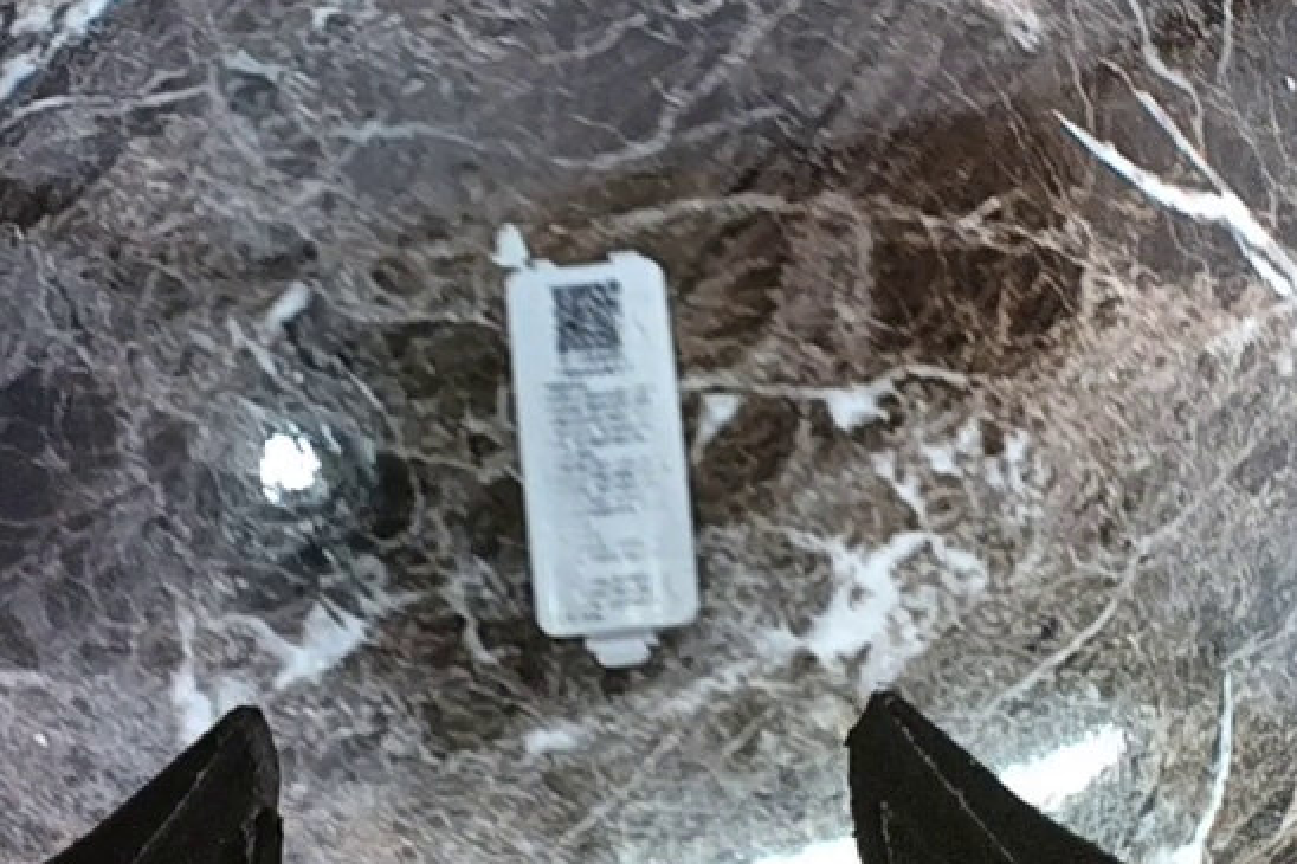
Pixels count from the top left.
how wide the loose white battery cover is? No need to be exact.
1 inch.
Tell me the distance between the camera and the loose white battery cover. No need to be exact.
5 inches.
